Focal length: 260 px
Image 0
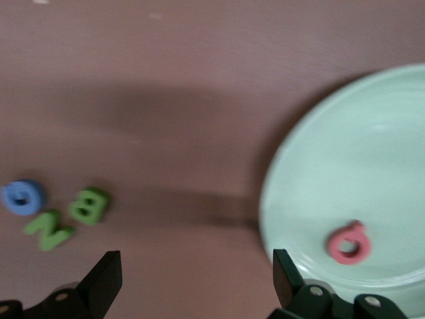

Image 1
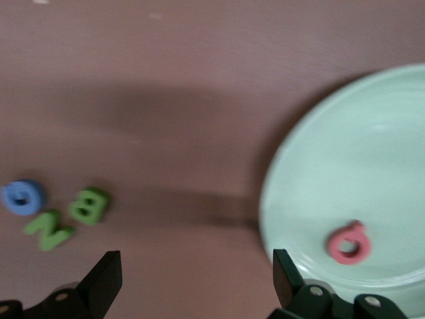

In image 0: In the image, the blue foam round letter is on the left.
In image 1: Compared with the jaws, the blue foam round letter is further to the left in the image.
